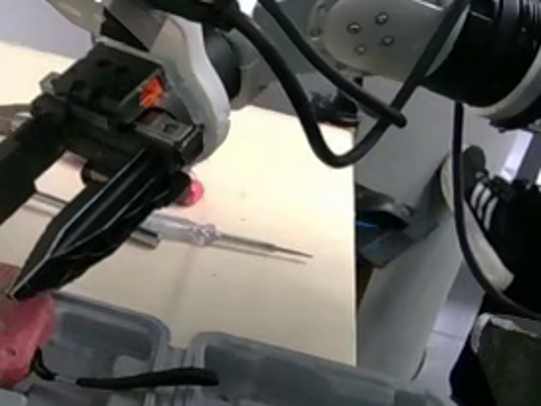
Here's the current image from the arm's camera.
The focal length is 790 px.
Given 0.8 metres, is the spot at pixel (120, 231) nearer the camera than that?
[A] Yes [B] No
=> A
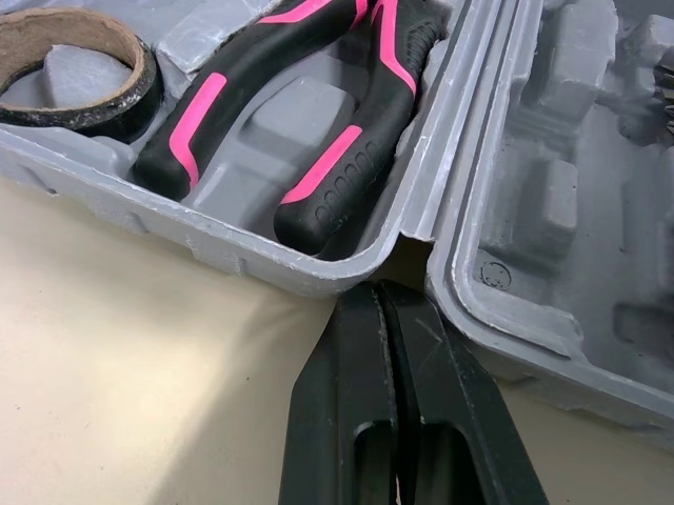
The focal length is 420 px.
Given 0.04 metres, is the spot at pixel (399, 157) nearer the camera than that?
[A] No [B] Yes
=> A
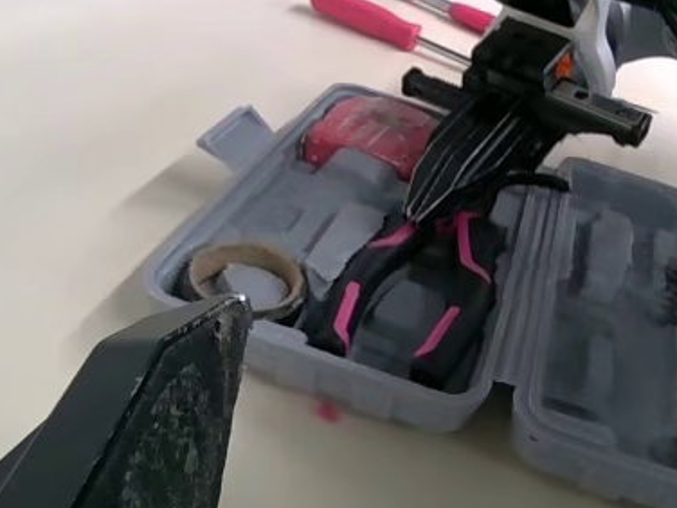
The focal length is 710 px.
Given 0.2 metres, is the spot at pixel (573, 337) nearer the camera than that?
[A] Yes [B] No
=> B
